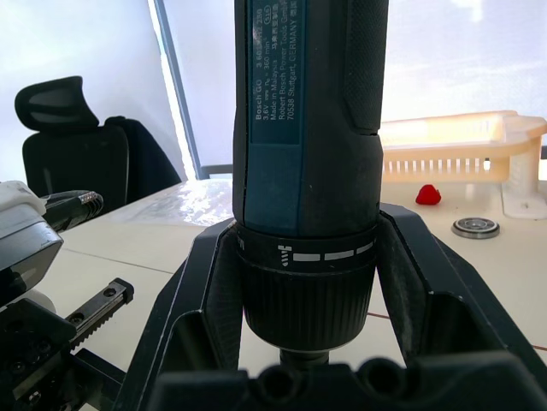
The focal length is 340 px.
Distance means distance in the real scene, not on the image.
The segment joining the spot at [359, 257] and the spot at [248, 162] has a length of 35 mm.
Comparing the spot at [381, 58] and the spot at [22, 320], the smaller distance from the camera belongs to the spot at [381, 58].
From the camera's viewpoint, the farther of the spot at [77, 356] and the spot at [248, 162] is the spot at [77, 356].
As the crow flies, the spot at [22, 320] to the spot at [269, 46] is 141 mm.
